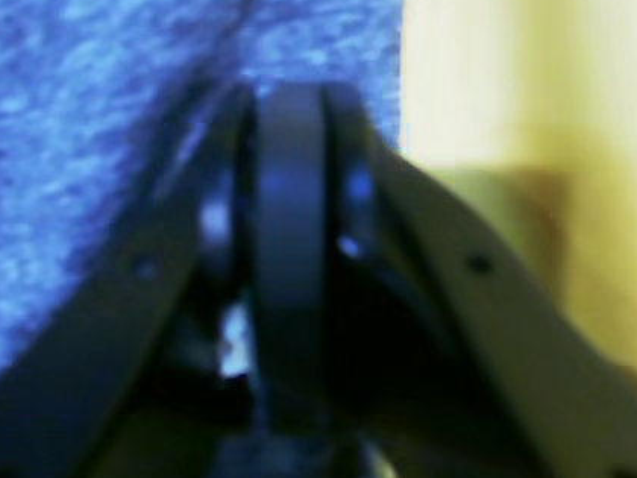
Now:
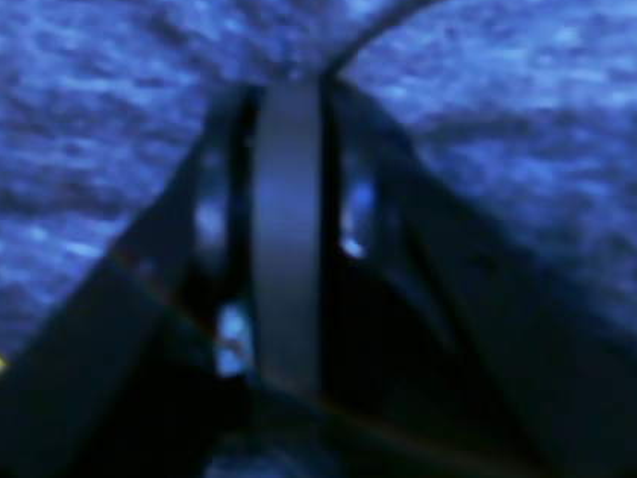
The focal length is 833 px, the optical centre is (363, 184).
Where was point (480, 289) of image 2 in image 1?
on the gripper
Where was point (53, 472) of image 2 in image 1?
on the gripper
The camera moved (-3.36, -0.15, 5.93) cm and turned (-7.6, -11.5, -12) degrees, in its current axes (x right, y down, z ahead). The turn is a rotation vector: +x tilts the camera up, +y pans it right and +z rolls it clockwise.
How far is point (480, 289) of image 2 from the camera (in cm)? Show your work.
Match in image 1: it moves with the camera, so can't triangulate
Depth by eye ~ 8.0 cm
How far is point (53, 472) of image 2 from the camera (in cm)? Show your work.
Match in image 1: it moves with the camera, so can't triangulate
Depth by eye ~ 6.0 cm
